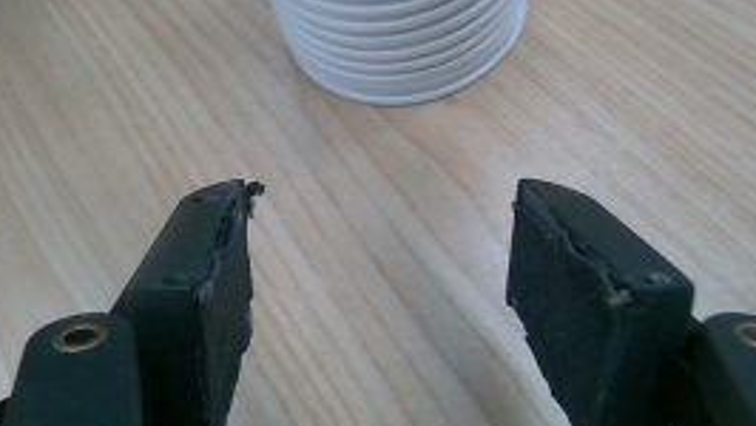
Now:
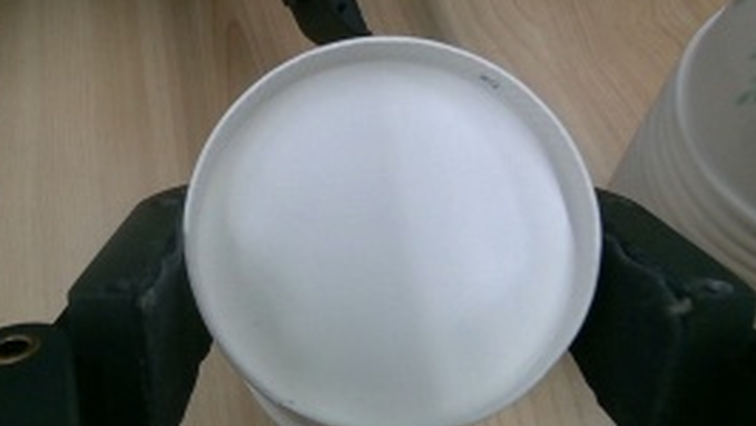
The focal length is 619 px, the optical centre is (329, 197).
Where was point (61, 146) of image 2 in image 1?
out of view
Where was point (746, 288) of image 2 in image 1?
on the gripper
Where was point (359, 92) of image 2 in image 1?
out of view
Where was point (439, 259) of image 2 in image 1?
out of view
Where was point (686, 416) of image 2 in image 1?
on the gripper
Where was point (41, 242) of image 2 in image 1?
out of view
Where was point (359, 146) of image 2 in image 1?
out of view
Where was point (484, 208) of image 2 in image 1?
out of view
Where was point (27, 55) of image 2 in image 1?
out of view
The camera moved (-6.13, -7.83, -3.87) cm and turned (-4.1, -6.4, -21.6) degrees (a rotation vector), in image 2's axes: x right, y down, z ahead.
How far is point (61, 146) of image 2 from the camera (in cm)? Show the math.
In image 1: out of view, so can't triangulate
Depth: about 28.1 cm
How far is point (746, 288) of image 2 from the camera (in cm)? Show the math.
In image 1: it moves with the camera, so can't triangulate
Depth: about 6.8 cm
